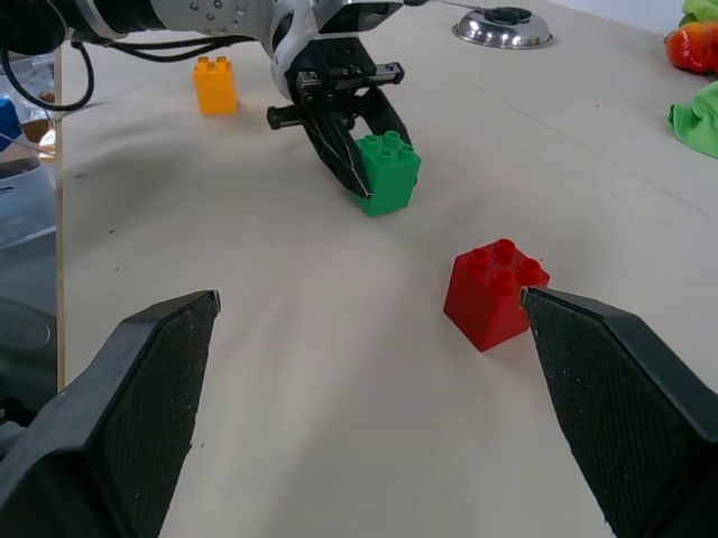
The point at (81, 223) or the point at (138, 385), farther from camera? point at (81, 223)
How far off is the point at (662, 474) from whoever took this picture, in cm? 6.0
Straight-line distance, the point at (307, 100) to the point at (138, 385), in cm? 26.8
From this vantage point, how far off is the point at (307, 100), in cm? 29.8
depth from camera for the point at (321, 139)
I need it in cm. 30.1
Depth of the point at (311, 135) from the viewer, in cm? 31.3
